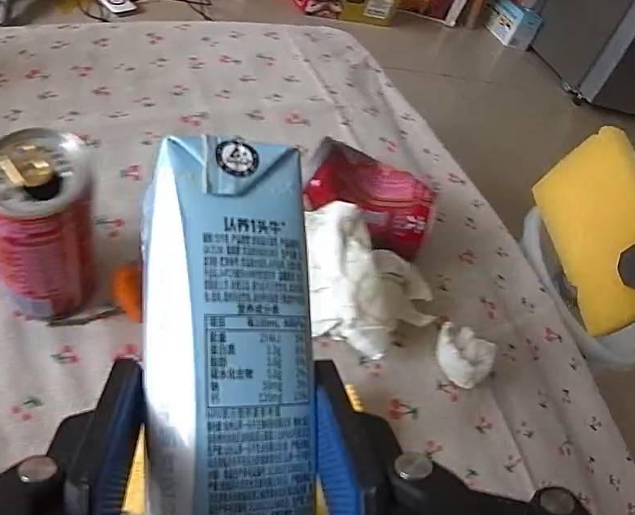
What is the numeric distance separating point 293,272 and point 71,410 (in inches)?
5.98

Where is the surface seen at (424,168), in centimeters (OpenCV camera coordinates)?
(8.9, -7.1, 39.7)

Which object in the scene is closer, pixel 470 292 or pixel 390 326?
pixel 390 326

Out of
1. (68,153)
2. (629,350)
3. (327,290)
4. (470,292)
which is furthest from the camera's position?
(629,350)

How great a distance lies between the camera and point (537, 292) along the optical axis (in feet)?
1.189

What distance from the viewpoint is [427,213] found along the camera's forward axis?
0.289m

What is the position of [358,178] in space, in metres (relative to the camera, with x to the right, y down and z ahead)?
(0.026, -0.048, 0.304)

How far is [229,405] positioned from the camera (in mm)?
95

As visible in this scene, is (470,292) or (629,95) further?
(629,95)

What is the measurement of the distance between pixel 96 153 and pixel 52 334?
4.95 inches

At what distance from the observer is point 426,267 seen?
322mm

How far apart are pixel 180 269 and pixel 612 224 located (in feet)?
0.632

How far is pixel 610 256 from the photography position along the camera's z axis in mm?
201

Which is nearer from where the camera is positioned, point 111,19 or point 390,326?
point 390,326

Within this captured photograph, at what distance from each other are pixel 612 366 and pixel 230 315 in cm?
40.3

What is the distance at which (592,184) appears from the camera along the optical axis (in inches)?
8.18

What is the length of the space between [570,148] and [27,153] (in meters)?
1.426

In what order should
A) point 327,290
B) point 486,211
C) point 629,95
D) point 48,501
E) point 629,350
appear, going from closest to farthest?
1. point 48,501
2. point 327,290
3. point 486,211
4. point 629,350
5. point 629,95

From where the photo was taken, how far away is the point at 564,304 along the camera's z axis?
1.257 feet

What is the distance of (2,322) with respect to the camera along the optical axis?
0.207 metres

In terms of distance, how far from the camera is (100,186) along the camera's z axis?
274mm

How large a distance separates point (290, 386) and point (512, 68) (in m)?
1.652

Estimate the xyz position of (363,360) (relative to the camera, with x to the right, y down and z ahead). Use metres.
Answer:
(0.026, 0.055, 0.268)
